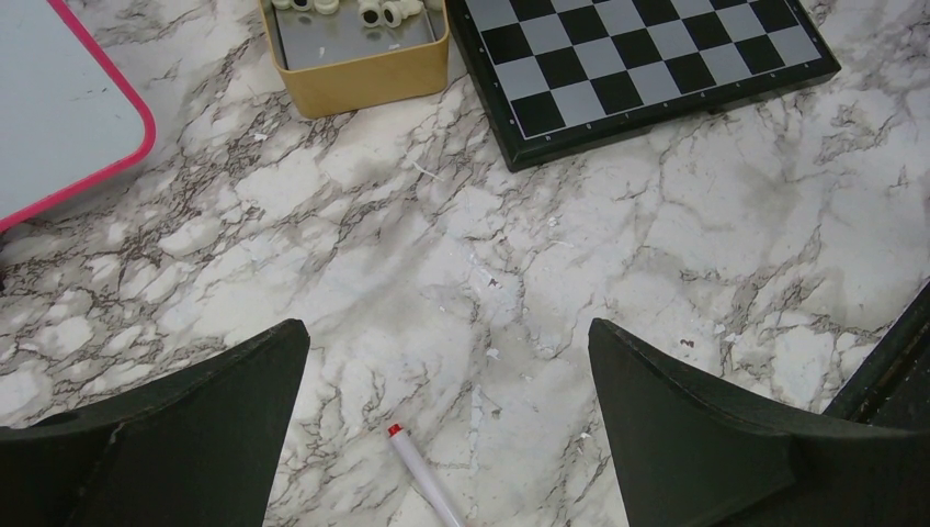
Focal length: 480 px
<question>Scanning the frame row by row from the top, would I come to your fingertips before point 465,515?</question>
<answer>yes</answer>
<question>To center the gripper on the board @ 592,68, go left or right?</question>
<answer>right</answer>
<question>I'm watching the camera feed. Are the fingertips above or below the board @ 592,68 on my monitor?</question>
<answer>below</answer>
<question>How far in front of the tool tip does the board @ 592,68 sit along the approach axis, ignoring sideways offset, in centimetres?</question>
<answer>25.9</answer>
